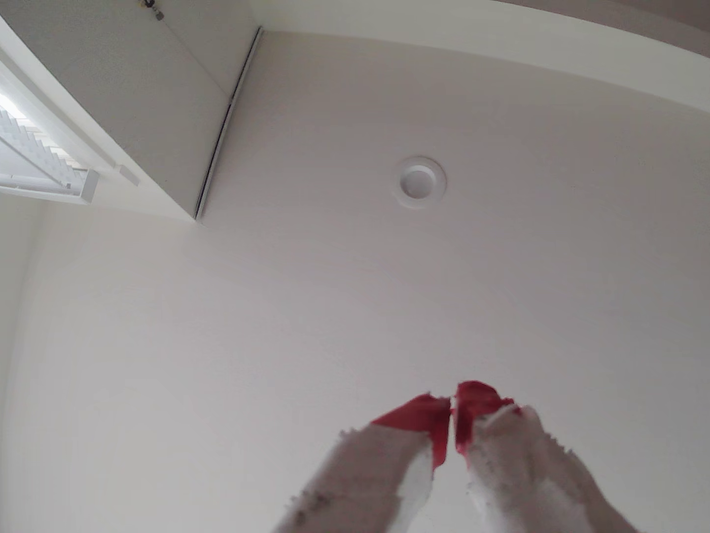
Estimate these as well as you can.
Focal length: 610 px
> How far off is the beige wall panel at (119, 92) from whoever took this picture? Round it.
49 centimeters
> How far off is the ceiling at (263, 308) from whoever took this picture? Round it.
65 centimeters
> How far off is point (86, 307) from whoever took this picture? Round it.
68 centimeters
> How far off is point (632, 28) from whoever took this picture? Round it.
58 centimeters
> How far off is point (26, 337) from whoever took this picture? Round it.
68 centimeters
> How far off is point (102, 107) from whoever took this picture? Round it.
47 centimeters
